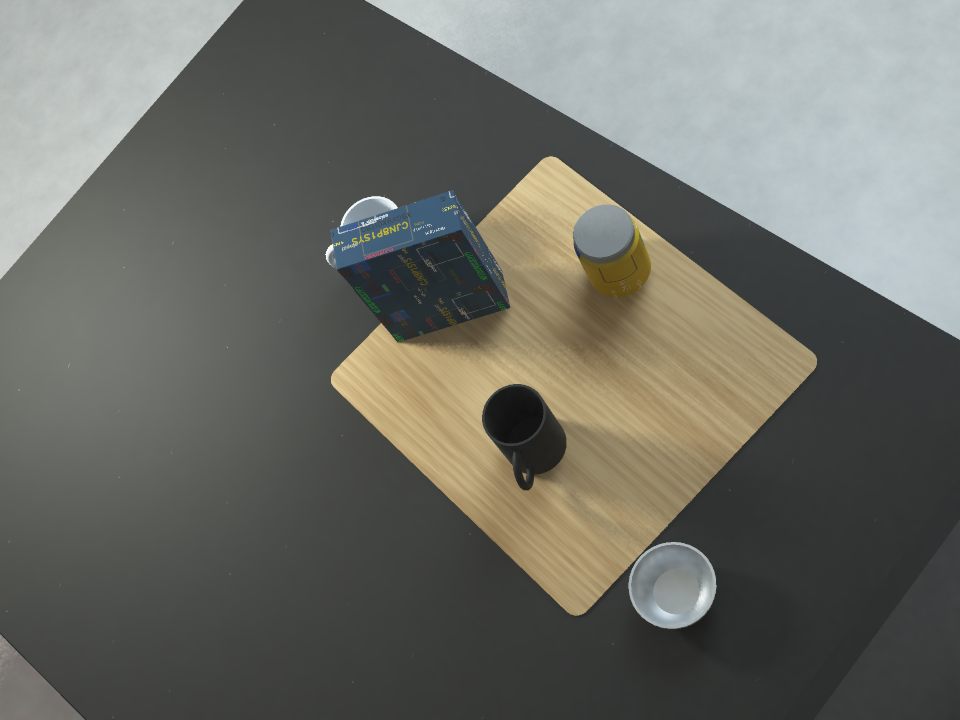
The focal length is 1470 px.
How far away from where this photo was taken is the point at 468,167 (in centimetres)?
203.4

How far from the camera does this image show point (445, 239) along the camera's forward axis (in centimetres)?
174.4

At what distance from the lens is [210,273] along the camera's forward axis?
2.087 m

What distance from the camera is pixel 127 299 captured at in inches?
83.09

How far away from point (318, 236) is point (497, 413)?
0.431 m

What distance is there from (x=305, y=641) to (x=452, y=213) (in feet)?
1.841

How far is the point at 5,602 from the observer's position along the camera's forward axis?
6.477ft

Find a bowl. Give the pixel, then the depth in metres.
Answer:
(672, 585), 1.725 metres

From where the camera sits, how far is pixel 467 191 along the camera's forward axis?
6.625 ft

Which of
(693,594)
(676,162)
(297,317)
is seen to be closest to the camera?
(693,594)

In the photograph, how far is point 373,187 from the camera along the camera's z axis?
206.6 cm

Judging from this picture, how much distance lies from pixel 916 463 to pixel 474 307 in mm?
582

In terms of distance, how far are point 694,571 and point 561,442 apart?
0.745ft

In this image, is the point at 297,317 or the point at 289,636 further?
the point at 297,317

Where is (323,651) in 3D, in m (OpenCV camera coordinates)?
(-0.193, 0.360, 1.820)

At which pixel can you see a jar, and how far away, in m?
(611, 250), 1.794 m

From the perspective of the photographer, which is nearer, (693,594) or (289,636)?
(693,594)

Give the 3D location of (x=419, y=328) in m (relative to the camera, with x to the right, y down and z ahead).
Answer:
(-0.079, -0.041, 1.932)

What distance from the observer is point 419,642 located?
1.789 m
